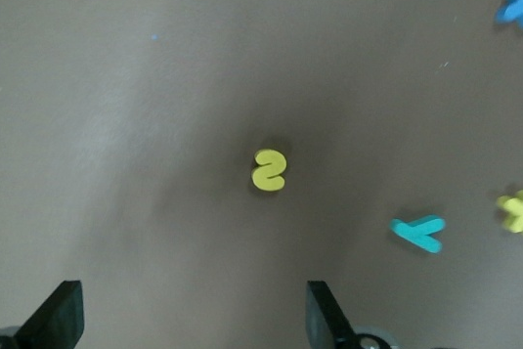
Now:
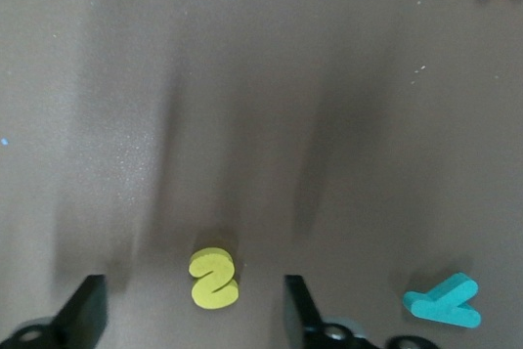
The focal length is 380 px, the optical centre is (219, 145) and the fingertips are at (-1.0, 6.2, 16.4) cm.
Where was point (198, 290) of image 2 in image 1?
[258, 174]
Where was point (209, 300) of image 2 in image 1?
[264, 183]
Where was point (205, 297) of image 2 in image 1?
[262, 180]
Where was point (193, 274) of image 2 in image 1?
[258, 161]
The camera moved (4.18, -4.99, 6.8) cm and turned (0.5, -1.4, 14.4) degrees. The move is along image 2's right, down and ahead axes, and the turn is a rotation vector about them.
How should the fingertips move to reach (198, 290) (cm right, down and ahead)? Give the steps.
Match in image 1: (258, 174)
Lens distortion: small
Without the rotation = (258, 174) rotated by (-0.5, 1.4, -14.4) degrees = (274, 166)
Disparity in y = 166 - 290 = -124 px
Pixels from centre = 166 - 145 = 21 px
Depth = (focal length · move down - pixels from centre · move ahead) / disparity = (380 · (-4.99) - 21 · 6.8) / (-124) = (-1896.2 - 142.8) / (-124) = -2039 / (-124) = 16.4 cm
Right of the camera = (x - centre x) · depth / focal length = (198 - 219) · 16.4 / 380 = -0.9 cm
Down from the camera = (y - centre y) · depth / focal length = (290 - 145) · 16.4 / 380 = 6.3 cm
Offset = (right, down, depth) - fingertips = (-0.9, 6.3, 16.4) - (-1.0, 6.2, 16.4) = (0.1, 0.1, 0.0) cm
Between the fingers? yes
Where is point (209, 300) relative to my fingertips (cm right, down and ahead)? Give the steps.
Match in image 1: (264, 183)
Lens distortion: small
Without the rotation = (264, 183) rotated by (-0.5, 1.4, -14.4) degrees = (282, 173)
Disparity in y = 173 - 300 = -127 px
Pixels from centre = 173 - 145 = 28 px
Depth = (focal length · move down - pixels from centre · move ahead) / disparity = (380 · (-4.99) - 28 · 6.8) / (-127) = (-1896.2 - 190.4) / (-127) = -2086.6 / (-127) = 16.4 cm
Right of the camera = (x - centre x) · depth / focal length = (209 - 219) · 16.4 / 380 = -0.4 cm
Down from the camera = (y - centre y) · depth / focal length = (300 - 145) · 16.4 / 380 = 6.7 cm
Offset = (right, down, depth) - fingertips = (-0.4, 6.7, 16.4) - (-1.0, 6.2, 16.4) = (0.6, 0.5, 0.0) cm
Between the fingers? yes
